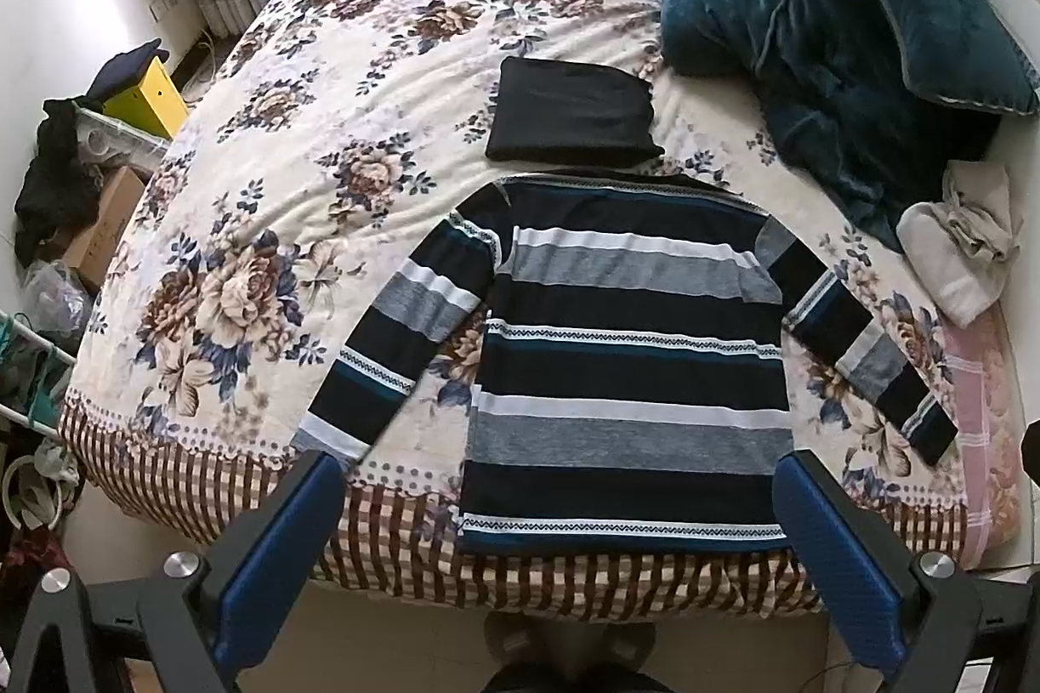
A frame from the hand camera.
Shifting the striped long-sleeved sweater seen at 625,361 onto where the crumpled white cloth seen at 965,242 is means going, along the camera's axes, 0.70 m right, 0.20 m up and 0.06 m forward.
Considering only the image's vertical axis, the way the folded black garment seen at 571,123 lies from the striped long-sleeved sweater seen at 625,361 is up.
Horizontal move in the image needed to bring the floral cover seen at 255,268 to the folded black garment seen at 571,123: right.
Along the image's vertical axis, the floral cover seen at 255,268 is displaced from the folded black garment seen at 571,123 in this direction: down.
